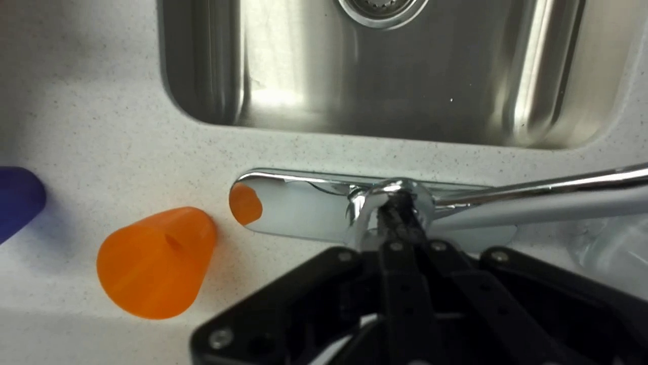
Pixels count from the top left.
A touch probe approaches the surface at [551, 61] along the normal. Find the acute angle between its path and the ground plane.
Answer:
54°
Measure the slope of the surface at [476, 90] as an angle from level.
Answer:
7°
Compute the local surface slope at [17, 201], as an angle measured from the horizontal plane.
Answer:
78°
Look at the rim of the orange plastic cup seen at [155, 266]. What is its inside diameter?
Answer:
70 mm
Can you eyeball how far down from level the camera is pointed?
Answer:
74°
